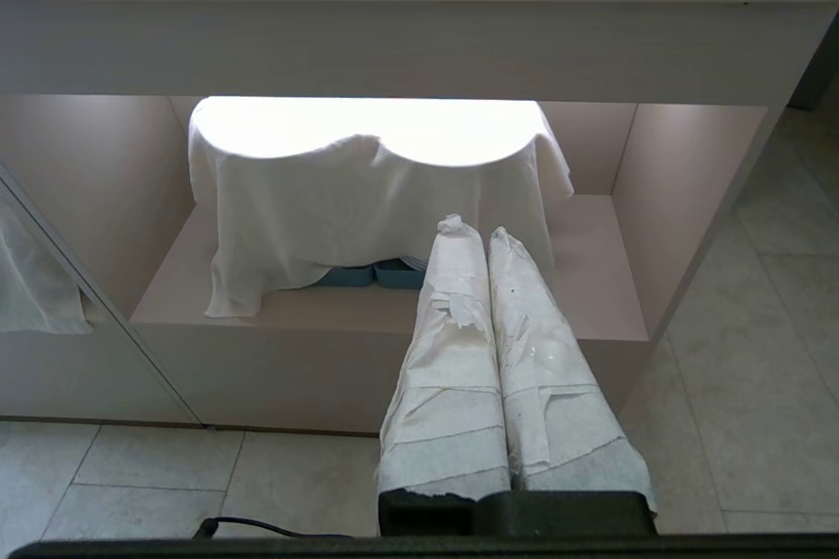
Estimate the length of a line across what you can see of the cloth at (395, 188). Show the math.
True span ≈ 51.5 cm
Opposite edges: (216, 208), (568, 170)
Span in pixels = √((568 - 216)² + (208 - 170)²) = 354 px
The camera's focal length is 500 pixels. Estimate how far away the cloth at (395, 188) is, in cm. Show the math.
Distance = focal length × true span / span in pixels = 500 × 51.5 / 354 = 72.7 cm
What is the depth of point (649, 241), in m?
0.77
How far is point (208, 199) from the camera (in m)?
0.80
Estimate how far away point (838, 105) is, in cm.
184.1
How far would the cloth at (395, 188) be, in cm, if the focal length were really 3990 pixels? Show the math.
Distance = focal length × true span / span in pixels = 3990 × 51.5 / 354 = 580.5 cm
